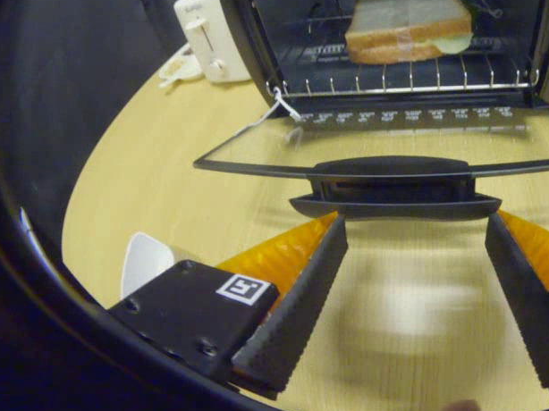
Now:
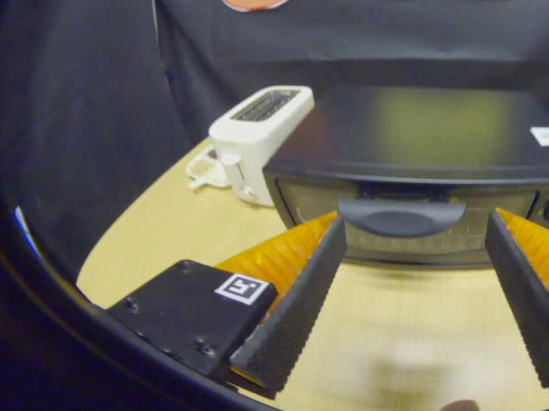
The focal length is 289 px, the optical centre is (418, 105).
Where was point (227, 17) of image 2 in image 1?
out of view
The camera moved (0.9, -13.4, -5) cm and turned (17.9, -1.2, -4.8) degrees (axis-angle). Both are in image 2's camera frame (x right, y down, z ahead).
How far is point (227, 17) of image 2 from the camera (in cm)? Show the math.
Match in image 1: out of view, so can't triangulate
Estimated depth ≈ 62.8 cm
